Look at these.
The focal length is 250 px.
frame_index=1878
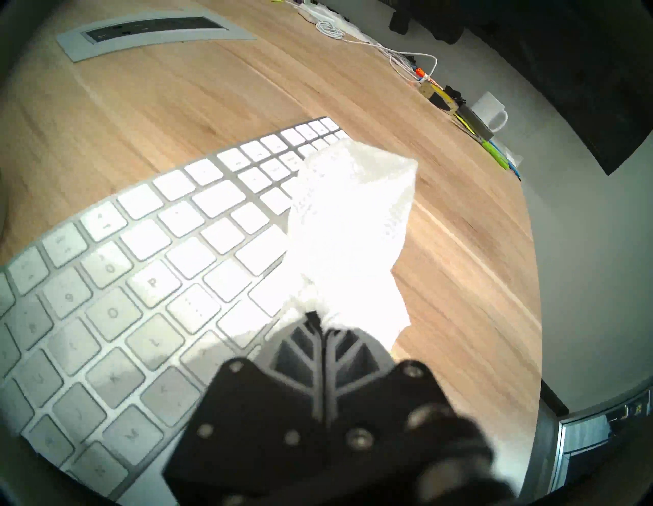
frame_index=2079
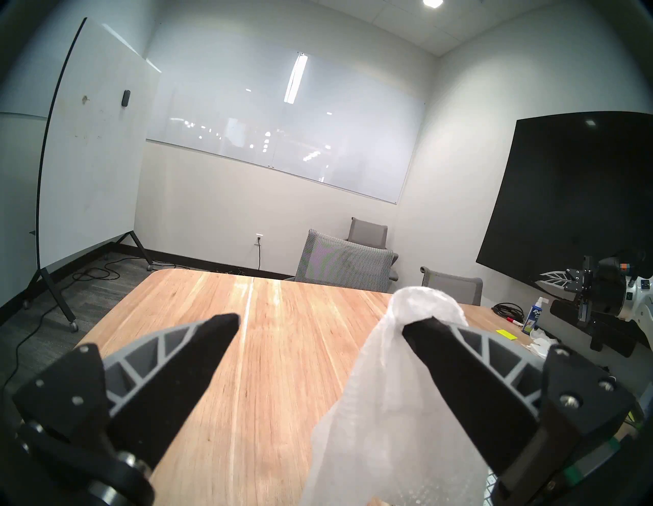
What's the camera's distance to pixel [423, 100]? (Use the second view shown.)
266.8 cm.

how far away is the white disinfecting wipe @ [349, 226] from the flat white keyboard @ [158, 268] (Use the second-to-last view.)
9.0 cm.

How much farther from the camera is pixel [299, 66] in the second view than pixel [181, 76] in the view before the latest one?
213.9 cm.

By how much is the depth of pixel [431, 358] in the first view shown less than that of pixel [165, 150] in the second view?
212.9 cm.

